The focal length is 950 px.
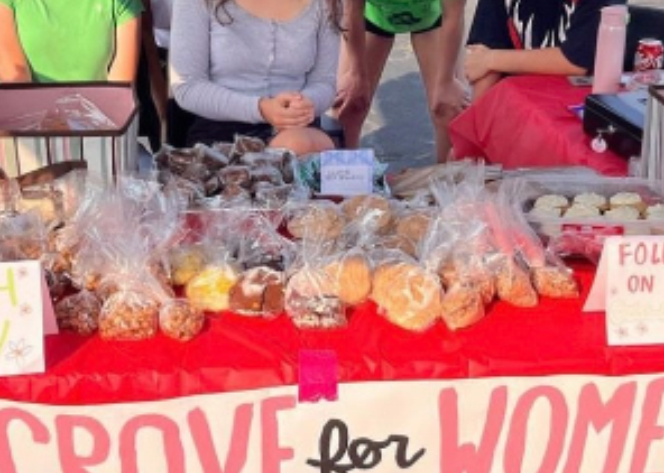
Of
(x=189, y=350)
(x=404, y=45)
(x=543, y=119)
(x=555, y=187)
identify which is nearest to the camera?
(x=189, y=350)

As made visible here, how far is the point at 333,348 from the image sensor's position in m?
1.61

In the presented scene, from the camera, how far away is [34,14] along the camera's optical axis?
9.38 ft

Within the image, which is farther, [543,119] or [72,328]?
[543,119]

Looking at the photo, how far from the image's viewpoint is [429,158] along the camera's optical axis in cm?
536

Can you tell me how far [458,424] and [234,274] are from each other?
1.56ft

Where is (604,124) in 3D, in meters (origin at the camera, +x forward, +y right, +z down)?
(2.46, 0.71, -0.29)

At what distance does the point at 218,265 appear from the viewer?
1.73 metres

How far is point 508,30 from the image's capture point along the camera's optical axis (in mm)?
3535

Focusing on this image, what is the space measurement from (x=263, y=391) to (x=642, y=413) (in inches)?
26.2

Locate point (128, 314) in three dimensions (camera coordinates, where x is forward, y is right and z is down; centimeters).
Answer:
(161, -35, 13)

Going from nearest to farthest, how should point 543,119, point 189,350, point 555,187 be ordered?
point 189,350 < point 555,187 < point 543,119

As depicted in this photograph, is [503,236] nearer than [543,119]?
Yes

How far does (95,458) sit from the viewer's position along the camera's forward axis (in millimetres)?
1594

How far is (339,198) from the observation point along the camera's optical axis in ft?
6.99

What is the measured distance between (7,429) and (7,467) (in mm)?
83

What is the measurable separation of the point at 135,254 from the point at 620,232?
0.91 metres

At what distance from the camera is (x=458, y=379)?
5.25ft

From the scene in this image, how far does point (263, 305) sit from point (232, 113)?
1205 millimetres

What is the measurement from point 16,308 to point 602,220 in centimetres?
108

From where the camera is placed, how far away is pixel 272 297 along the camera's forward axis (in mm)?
1669

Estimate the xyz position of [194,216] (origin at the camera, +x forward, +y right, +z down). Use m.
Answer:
(1.90, -0.28, -0.04)

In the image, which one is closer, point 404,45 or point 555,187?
point 555,187
